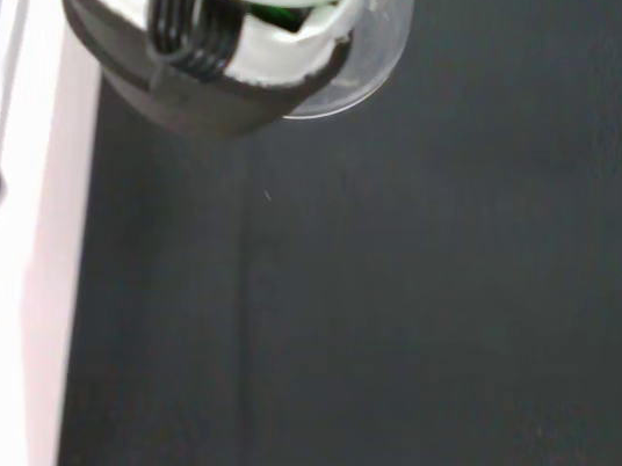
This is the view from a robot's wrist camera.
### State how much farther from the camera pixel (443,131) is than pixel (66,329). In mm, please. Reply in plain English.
My estimate is 46 millimetres.

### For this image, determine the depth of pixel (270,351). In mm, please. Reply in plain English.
Estimated at 279 millimetres.

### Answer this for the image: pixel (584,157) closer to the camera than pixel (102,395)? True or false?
false

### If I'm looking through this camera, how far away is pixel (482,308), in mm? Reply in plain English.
I'd say 287 millimetres.

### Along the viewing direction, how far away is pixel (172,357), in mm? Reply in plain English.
278 millimetres.

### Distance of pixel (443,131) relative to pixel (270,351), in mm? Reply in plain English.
Best guess: 125 millimetres.

